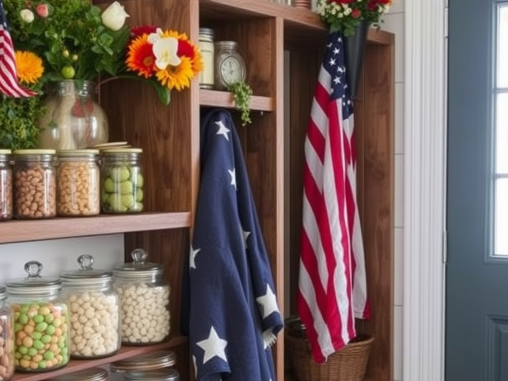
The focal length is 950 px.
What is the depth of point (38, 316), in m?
2.31
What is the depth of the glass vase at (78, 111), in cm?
246.5
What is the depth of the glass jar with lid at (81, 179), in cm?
238.3
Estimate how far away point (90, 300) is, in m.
2.45
